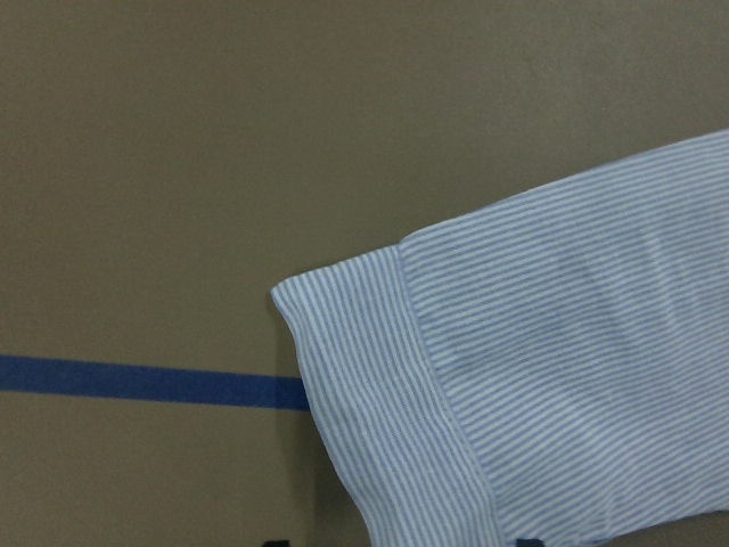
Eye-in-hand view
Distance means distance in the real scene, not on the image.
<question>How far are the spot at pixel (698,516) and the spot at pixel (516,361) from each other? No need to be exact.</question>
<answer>11 centimetres</answer>
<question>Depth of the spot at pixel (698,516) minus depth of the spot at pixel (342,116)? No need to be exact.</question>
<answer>3 centimetres</answer>
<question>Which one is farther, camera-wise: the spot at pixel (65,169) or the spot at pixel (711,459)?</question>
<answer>the spot at pixel (711,459)</answer>
